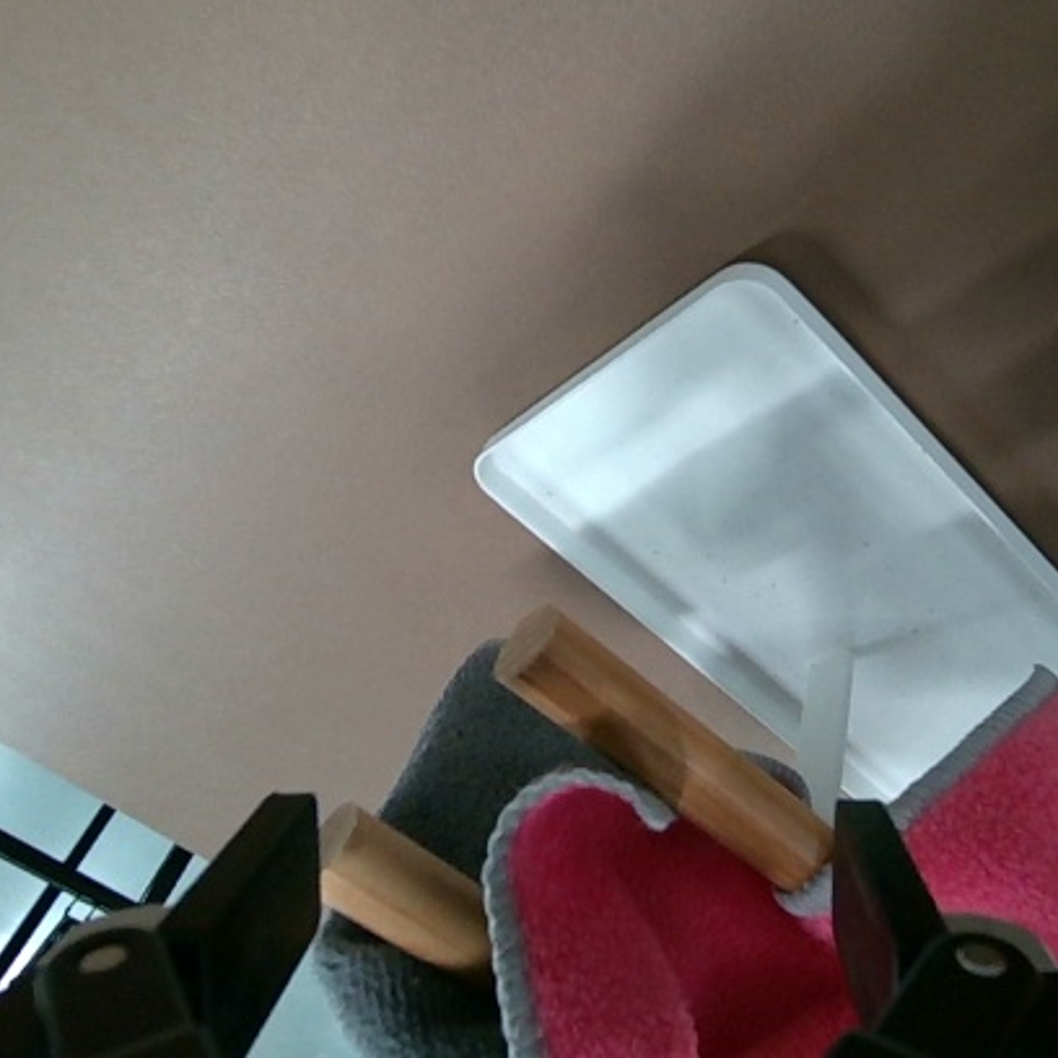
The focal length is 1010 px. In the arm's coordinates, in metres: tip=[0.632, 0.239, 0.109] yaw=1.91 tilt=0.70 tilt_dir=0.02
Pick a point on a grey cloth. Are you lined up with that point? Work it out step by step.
Grey cloth: at (486, 745)
Where the gripper would land if it went straight down: (578, 827)
Gap right in the picture ≈ -0.029 m
Gap up in the picture ≈ -0.028 m, ignoring height (the point only appears above the landing spot because of the viewpoint)
Picture right, in the arm's axes = (cos(yaw), sin(yaw)) = (cos(1.91), sin(1.91)) = (-0.333, 0.943)
Picture up, in the arm's axes = (-sin(yaw), cos(yaw)) = (-0.943, -0.333)
Move = gap right × picture right + gap up × picture up = -0.029 × (-0.333, 0.943) + (-0.028) × (-0.943, -0.333) = (0.036, -0.018) m
Goal = tip + move = (0.632, 0.239) + (0.036, -0.018) = (0.668, 0.221) m
Length of the move = √(0.036² + (-0.018)²) = 0.040 m
Lined up (within 0.02 m)? 0.040 ≥ 0.02, so no
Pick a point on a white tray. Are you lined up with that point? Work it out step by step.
White tray: at (727, 473)
Where the gripper would land if it went straight down: (578, 827)
Gap right in the picture ≈ 0.005 m
Gap up in the picture ≈ -0.022 m, ignoring height (the point only appears above the landing spot because of the viewpoint)
Picture right, in the arm's axes = (cos(yaw), sin(yaw)) = (cos(1.91), sin(1.91)) = (-0.333, 0.943)
Picture up, in the arm's axes = (-sin(yaw), cos(yaw)) = (-0.943, -0.333)
Move = gap right × picture right + gap up × picture up = 0.005 × (-0.333, 0.943) + (-0.022) × (-0.943, -0.333) = (0.019, 0.012) m
Goal = tip + move = (0.632, 0.239) + (0.019, 0.012) = (0.651, 0.251) m
Length of the move = √(0.019² + 0.012²) = 0.022 m
Lined up (within 0.02 m)? 0.022 ≥ 0.02, so no
